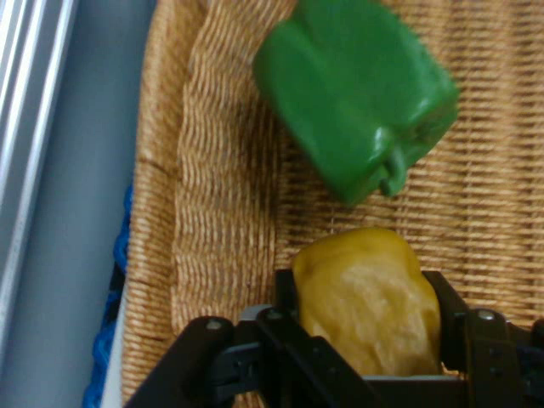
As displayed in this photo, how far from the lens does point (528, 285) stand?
0.729 ft

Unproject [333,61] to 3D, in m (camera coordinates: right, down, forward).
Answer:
(0.022, -0.051, 0.186)

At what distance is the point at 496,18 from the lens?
0.236 m

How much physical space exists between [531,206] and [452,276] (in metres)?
0.046

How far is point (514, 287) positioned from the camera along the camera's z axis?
223 mm

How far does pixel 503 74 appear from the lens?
0.234 metres

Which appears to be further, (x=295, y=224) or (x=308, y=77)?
(x=295, y=224)

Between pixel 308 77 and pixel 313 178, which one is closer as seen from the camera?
pixel 308 77

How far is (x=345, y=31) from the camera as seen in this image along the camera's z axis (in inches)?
7.35

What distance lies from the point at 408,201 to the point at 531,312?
0.069 meters

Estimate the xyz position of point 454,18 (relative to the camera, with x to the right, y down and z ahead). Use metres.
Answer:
(0.084, -0.086, 0.240)

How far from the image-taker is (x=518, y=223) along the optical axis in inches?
8.88

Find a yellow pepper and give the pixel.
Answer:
(367, 299)

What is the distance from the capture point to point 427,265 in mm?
230

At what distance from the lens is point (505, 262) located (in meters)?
0.225

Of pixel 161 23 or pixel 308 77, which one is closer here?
pixel 308 77

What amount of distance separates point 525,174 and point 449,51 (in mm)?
66
